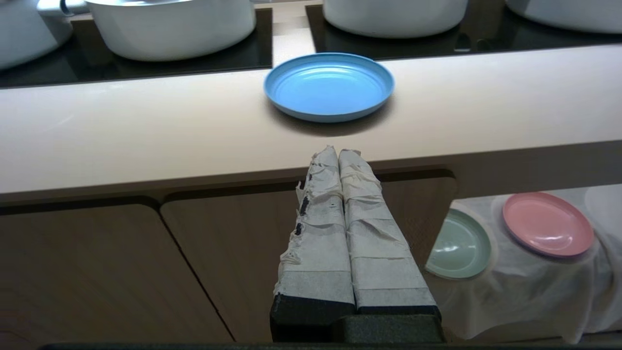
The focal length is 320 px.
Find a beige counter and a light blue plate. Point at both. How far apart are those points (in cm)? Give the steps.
Beige counter: pixel (121, 126), depth ≈ 46.6 cm
Light blue plate: pixel (328, 86), depth ≈ 51.0 cm
Gap in the image plane ≈ 31.8 cm
Depth gap = 51.0 − 46.6 = 4.4 cm
Distance = √(gap in the image plane² + depth gap²) = √(31.8² + 4.4²) = 32.1 cm
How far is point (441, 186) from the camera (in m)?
0.42
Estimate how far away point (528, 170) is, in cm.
42.6
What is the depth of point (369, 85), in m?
0.50
